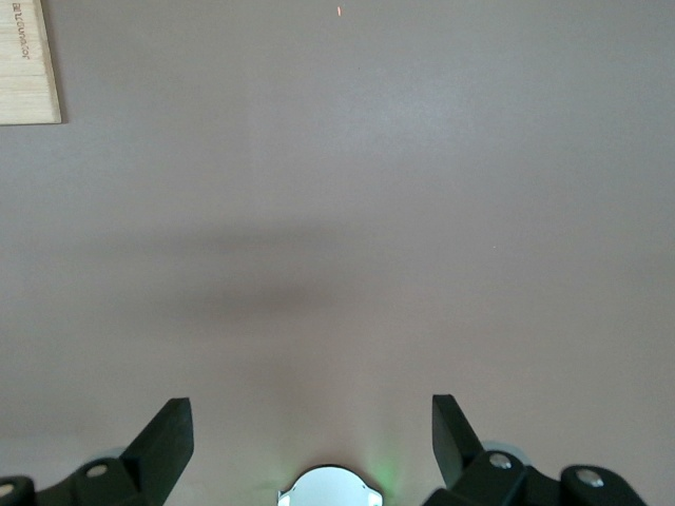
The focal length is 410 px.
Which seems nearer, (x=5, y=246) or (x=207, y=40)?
(x=207, y=40)

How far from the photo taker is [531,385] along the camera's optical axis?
2.239 ft

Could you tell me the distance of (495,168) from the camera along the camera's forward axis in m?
0.603

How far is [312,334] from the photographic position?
666 millimetres

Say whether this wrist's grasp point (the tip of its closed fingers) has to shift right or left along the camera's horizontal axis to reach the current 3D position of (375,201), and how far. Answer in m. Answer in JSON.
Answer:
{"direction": "right", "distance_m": 0.065}

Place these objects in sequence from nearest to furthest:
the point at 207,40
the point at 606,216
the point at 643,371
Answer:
the point at 207,40
the point at 606,216
the point at 643,371

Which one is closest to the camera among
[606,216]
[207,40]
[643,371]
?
[207,40]

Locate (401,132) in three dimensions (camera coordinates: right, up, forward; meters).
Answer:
(0.089, 0.178, 0.593)

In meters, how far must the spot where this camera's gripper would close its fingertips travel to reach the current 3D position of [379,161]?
0.486

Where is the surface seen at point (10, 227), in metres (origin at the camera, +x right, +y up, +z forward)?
(-0.515, 0.043, 0.630)

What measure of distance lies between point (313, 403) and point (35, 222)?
529mm

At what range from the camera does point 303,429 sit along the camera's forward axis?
70.6cm

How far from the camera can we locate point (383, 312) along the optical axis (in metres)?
0.656

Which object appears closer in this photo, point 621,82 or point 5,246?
point 621,82

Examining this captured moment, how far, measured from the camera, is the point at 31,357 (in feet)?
2.233

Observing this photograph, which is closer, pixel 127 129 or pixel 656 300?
pixel 127 129

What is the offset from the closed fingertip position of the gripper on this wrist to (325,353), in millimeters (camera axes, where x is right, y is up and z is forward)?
(-14, -103, 509)

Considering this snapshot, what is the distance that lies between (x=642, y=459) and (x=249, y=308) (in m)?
0.733

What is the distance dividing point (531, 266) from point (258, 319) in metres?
0.440

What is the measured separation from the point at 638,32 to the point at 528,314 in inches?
16.88

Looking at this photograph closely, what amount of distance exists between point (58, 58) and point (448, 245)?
0.629 metres

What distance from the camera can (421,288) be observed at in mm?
646

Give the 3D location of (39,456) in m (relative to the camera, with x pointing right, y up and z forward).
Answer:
(-0.538, -0.362, 0.724)

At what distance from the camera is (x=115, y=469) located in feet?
0.344

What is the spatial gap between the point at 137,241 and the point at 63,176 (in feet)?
0.471

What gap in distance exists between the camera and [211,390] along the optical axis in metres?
0.691

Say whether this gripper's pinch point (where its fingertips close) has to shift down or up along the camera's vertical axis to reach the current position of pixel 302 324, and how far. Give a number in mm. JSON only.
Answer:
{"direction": "down", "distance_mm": 53}
